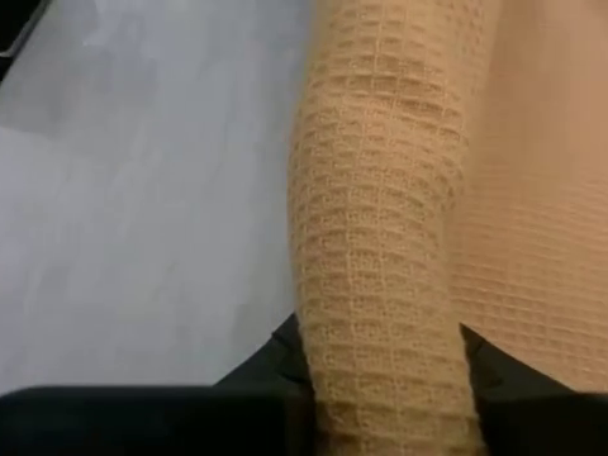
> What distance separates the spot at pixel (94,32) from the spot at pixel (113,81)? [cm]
Roughly 2.4 centimeters
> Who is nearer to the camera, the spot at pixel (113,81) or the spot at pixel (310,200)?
The spot at pixel (310,200)
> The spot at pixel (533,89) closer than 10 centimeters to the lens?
No
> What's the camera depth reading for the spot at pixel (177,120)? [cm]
Roughly 14.0 centimeters
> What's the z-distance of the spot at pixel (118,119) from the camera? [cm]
Roughly 14.0 centimeters
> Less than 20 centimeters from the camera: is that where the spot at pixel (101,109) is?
Yes
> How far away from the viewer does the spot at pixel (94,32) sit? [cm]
Roughly 15.4 centimeters
